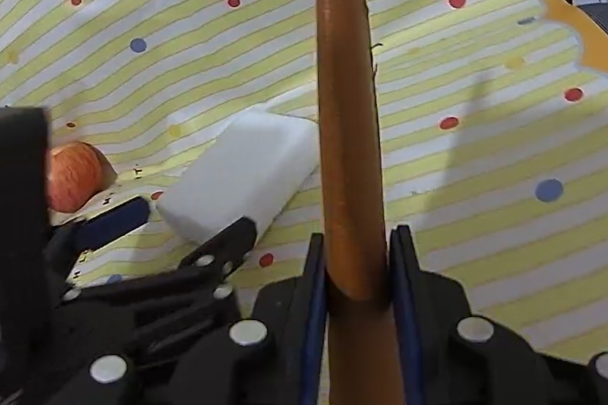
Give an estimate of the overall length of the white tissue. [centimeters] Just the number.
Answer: 11.0
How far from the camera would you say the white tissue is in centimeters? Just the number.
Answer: 28.3
